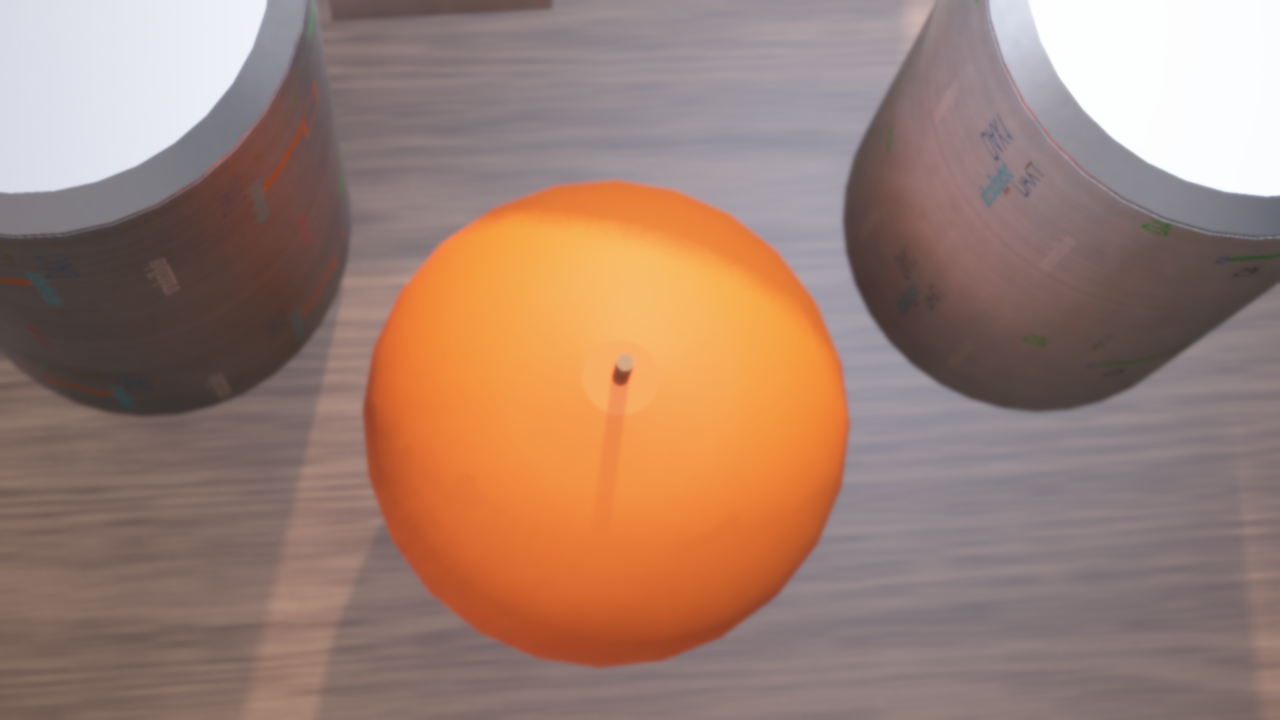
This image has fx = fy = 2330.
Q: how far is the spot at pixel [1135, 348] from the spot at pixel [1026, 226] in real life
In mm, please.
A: approx. 45 millimeters
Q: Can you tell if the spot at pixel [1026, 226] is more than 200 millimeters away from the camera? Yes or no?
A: yes
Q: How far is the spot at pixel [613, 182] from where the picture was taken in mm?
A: approx. 354 millimeters
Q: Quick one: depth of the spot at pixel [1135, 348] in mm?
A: approx. 350 millimeters
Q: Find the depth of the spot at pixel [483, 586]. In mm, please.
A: approx. 338 millimeters
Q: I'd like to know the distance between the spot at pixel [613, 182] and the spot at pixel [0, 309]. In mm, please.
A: approx. 93 millimeters
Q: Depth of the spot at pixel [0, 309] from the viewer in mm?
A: approx. 320 millimeters
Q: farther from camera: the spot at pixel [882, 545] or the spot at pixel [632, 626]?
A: the spot at pixel [882, 545]
